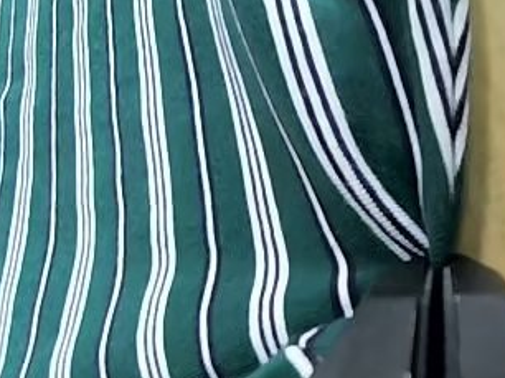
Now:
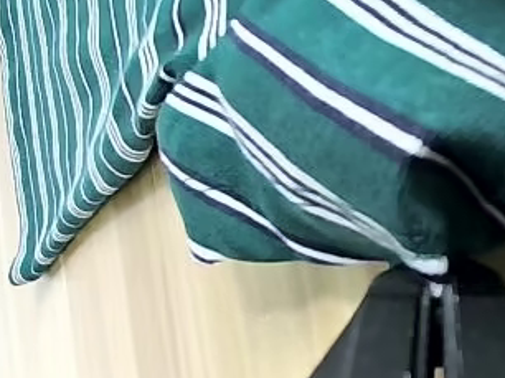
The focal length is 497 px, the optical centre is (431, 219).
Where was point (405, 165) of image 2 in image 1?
moved
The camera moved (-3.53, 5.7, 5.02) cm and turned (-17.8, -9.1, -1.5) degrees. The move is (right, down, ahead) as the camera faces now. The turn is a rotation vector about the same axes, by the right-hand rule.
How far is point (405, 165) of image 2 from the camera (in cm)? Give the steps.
Match in image 1: it moved, so can't triangulate
Estimated depth ≈ 7.2 cm
